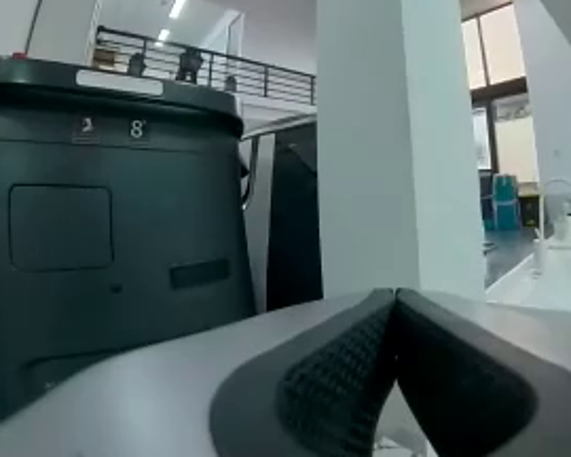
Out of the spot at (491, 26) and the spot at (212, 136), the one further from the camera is the spot at (491, 26).
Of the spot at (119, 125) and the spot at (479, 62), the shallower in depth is the spot at (119, 125).
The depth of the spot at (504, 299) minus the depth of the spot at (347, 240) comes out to 21.9cm.
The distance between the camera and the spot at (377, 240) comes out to 50.7cm.
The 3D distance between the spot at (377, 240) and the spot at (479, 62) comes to 565.9cm.
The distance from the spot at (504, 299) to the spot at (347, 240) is 57.5cm.
